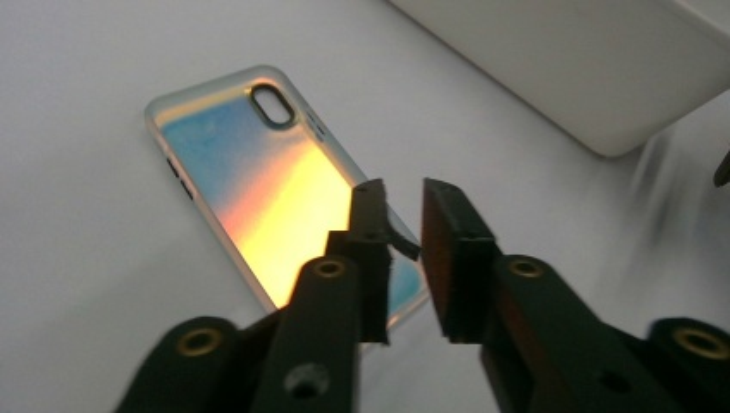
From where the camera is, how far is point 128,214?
0.156m

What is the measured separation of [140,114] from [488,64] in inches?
8.47

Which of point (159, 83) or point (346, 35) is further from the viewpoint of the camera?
point (346, 35)

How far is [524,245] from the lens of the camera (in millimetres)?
203

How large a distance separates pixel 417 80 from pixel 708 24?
14.6cm

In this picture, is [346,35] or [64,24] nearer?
[64,24]

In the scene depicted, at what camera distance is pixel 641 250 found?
224 mm

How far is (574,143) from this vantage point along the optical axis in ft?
0.840

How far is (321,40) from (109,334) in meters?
0.197

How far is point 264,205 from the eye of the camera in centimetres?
17.4

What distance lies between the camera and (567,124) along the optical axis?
0.820ft

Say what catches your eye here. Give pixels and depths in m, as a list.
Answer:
- phone case (259, 162): 0.184 m
- bin (584, 69): 0.222 m

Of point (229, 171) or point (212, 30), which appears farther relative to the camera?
point (212, 30)

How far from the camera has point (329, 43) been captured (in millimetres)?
240

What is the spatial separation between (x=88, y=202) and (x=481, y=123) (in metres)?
0.216

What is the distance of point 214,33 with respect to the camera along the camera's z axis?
0.717 ft

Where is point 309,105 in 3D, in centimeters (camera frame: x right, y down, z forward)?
(-3.2, -5.7, 21.1)

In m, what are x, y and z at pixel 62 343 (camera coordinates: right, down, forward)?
(-0.105, 0.047, 0.129)
